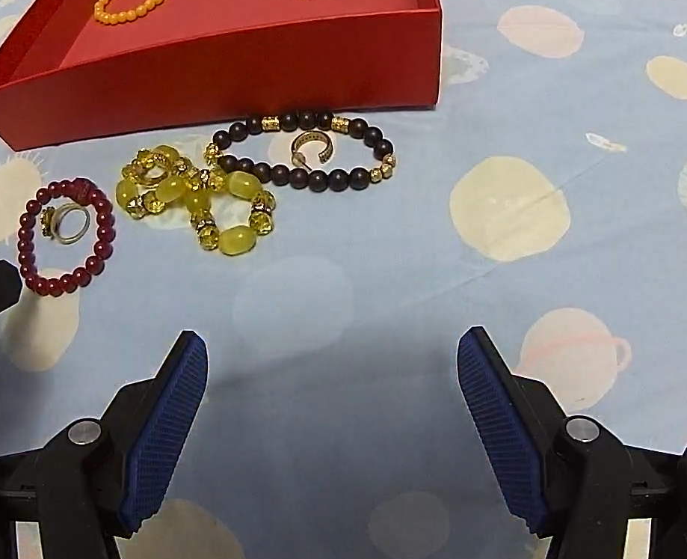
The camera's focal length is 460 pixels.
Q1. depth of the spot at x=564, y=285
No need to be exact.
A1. Approximately 150 mm

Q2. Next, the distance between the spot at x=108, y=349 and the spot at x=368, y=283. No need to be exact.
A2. Approximately 102 mm

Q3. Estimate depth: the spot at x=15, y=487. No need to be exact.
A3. Approximately 65 mm

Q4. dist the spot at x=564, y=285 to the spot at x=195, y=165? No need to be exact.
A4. Approximately 157 mm

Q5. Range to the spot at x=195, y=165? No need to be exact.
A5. Approximately 192 mm

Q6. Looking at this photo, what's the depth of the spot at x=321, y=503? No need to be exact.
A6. Approximately 132 mm

